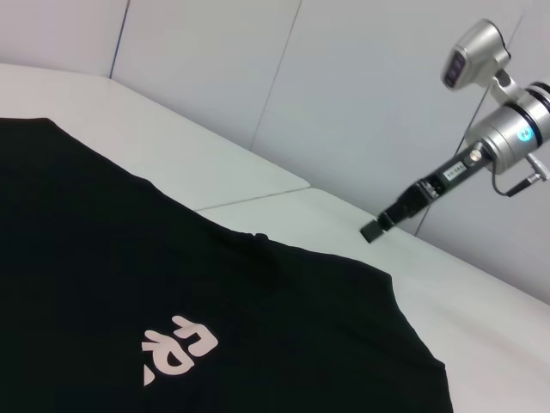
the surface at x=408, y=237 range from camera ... 906 millimeters
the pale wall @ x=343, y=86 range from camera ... 954 millimeters
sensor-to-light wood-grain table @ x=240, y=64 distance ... not in view
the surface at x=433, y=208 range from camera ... 919 millimeters
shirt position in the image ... x=172, y=283
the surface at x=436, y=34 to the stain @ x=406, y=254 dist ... stain not visible
